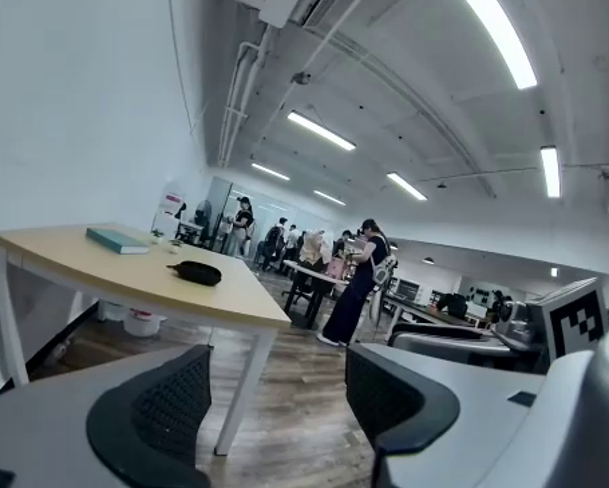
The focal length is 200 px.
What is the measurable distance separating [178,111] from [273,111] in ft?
9.630

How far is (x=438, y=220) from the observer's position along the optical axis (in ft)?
16.843

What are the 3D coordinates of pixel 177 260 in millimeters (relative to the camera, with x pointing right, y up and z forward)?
(-593, -80, 832)

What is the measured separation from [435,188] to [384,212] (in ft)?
5.416

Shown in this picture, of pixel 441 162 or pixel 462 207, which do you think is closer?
pixel 441 162

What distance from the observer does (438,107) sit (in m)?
2.390

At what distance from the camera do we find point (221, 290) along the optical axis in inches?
26.79

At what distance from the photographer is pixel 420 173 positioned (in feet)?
15.190

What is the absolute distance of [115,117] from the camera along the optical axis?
760 mm

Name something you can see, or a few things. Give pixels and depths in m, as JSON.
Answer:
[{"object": "case", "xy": [200, 275], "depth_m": 0.638}]

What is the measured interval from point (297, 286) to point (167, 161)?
2650 millimetres

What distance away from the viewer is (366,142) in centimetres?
430.4

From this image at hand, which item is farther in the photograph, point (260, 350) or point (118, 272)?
point (260, 350)

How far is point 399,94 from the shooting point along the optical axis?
2.403 metres

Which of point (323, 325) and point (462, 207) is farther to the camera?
point (462, 207)

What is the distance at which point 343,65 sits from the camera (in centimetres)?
242.6

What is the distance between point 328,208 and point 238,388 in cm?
534.1

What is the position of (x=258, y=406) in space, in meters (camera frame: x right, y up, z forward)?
(-0.253, -0.994, 1.009)
